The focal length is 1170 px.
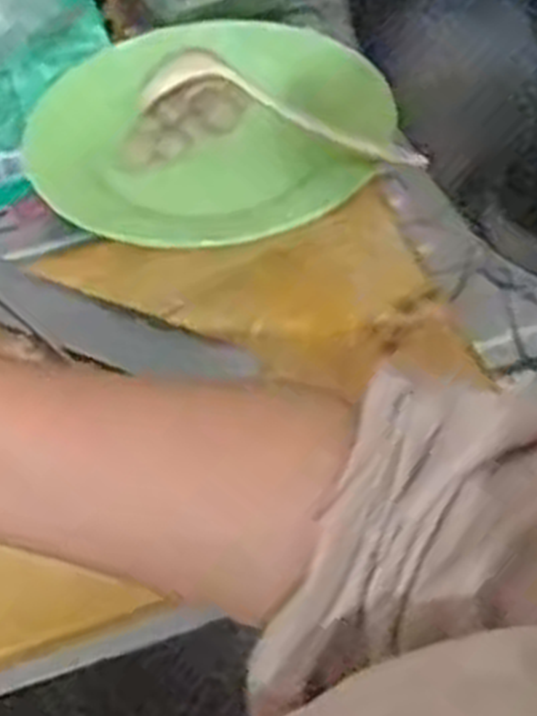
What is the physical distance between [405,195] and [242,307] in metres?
0.118

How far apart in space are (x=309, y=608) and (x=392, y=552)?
0.034 meters

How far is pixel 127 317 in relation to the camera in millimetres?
595

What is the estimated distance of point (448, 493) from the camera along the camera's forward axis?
38.0 centimetres

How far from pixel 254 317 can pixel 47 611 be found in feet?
0.573

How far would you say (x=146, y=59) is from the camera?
653mm

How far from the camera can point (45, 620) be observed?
1.768 ft

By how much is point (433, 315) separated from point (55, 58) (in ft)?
0.882

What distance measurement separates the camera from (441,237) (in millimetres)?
638

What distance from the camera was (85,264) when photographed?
608mm

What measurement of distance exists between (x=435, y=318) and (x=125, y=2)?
11.64 inches

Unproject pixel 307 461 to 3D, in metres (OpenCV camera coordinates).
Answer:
(0.013, 0.035, 0.405)

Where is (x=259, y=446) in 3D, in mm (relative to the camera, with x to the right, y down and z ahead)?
(-4, 31, 412)

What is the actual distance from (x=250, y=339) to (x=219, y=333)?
16 mm

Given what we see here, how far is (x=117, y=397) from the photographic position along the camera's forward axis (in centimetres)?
41.8

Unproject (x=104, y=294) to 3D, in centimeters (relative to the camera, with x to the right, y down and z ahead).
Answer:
(-8.5, -3.3, 60.0)

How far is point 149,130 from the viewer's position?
2.096 feet

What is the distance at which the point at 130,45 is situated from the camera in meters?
0.660
